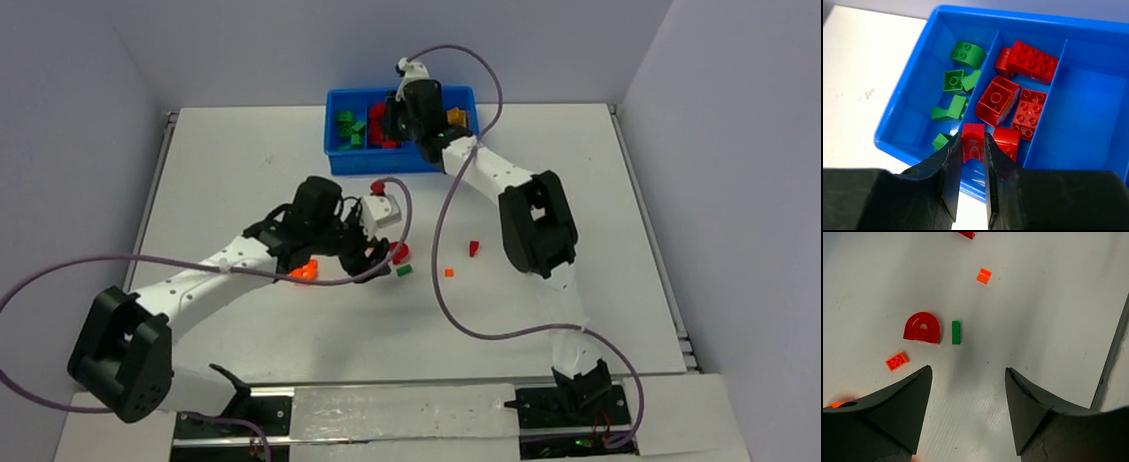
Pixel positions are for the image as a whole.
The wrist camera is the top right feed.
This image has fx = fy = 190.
Forward gap along the tool axis between gripper tips and the blue plastic tray near (x=901, y=108) in m? Roughly is fine.
Answer:
0.08m
For the next grasp on the blue plastic tray near (x=901, y=108), shift left or shift right?
Answer:
left
Estimate how far from the lens the small red plastic arch near (x=973, y=142) is. Use m. Roughly is fine.
Answer:
0.14m
